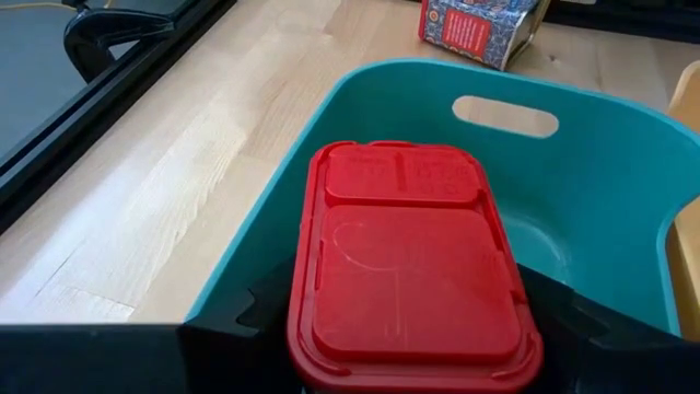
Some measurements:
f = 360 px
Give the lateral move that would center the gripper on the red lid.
right: 2 millimetres

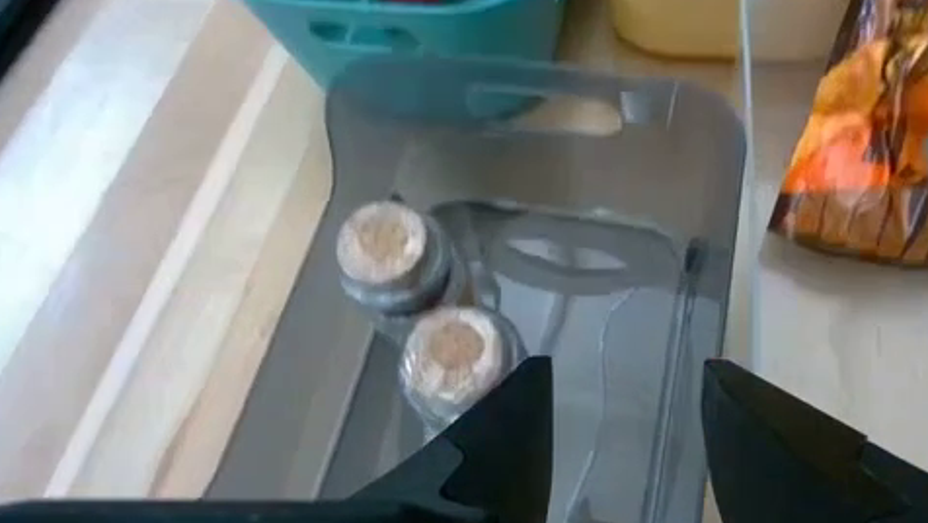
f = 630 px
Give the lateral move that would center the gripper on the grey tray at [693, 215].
right: 47 millimetres

